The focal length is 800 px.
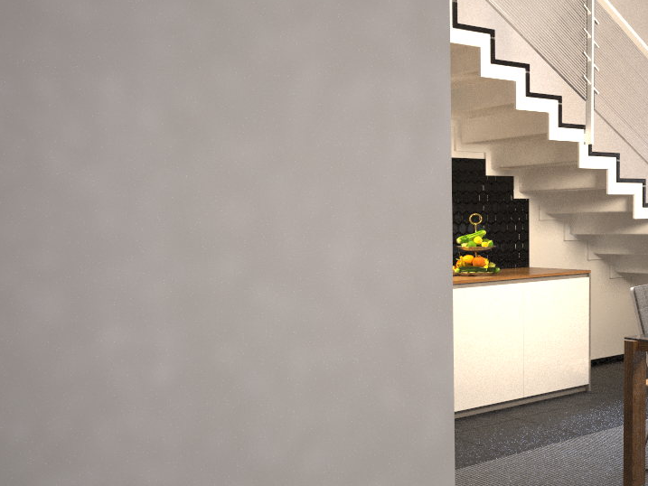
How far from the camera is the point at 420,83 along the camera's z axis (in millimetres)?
386

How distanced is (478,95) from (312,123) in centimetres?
501

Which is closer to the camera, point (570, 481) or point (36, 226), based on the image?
point (36, 226)

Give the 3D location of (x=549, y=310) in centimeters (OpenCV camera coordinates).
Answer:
(156, 46, 544)

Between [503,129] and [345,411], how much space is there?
5247 mm

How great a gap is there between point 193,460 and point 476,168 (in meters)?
5.69

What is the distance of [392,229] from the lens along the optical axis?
38cm

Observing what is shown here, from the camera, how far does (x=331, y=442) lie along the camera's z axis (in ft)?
1.18

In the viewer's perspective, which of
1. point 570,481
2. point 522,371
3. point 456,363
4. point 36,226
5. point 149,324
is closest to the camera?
point 36,226

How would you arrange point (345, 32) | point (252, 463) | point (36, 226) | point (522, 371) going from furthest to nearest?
1. point (522, 371)
2. point (345, 32)
3. point (252, 463)
4. point (36, 226)

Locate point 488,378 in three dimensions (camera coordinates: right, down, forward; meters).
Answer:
(1.07, 0.88, 5.14)

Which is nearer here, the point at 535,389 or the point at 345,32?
the point at 345,32

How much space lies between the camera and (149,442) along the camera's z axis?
1.03ft

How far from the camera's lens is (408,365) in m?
0.39

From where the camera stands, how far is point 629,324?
6.89 meters

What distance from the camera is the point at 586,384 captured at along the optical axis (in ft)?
18.7

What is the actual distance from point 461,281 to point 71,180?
15.7 feet

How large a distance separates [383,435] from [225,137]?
16 cm

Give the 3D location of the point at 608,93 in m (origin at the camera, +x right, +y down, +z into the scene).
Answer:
(1.88, -0.99, 5.22)

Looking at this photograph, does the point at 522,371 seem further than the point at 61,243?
Yes

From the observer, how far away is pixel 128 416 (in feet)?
1.02

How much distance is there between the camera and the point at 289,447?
1.15ft

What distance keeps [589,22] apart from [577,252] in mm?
2077
